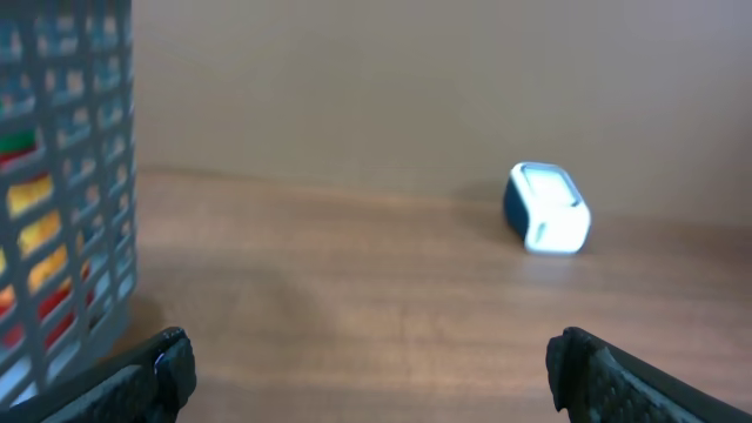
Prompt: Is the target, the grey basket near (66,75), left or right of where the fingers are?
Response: Left

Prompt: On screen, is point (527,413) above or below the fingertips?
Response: Below

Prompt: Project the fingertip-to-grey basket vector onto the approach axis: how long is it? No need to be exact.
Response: Around 5 in

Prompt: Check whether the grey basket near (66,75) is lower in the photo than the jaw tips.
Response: No

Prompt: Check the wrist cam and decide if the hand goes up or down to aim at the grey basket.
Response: Up

